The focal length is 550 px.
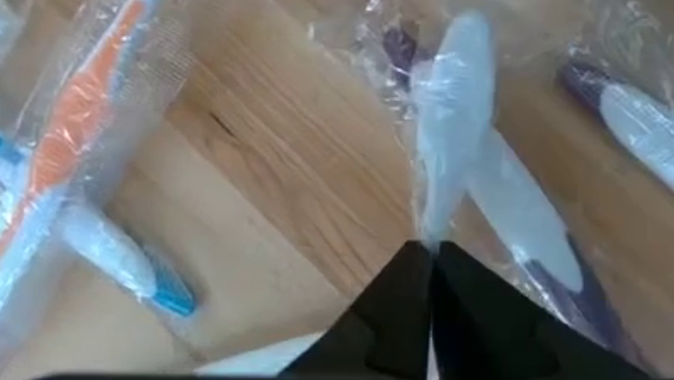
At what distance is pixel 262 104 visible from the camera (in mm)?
143

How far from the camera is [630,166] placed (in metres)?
0.118

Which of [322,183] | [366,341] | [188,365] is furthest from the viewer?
[188,365]

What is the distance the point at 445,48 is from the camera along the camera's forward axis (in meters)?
0.123

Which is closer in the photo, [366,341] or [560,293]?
[366,341]

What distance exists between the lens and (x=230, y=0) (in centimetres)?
14.1

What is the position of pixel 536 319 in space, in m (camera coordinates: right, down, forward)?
(0.026, 0.017, 0.071)

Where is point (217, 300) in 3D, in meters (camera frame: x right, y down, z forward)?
(-0.032, 0.030, 0.155)

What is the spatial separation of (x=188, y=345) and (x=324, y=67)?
0.284 ft

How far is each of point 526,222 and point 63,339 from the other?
0.140m

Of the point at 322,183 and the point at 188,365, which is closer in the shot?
the point at 322,183

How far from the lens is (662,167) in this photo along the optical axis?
0.115m

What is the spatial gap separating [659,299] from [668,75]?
0.050 metres

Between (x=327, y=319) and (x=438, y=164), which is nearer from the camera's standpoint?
(x=438, y=164)

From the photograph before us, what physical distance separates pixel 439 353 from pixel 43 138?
112mm

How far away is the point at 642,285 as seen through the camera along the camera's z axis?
0.396ft

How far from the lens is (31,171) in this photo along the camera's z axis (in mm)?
146

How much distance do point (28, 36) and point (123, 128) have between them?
1.70 inches

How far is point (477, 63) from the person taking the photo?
120 millimetres

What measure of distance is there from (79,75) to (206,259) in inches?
2.23

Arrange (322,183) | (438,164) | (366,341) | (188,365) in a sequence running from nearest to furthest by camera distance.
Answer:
(366,341), (438,164), (322,183), (188,365)

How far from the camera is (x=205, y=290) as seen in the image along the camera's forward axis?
15.6 cm

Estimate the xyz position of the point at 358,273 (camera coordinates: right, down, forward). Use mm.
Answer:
(6, 21, 141)
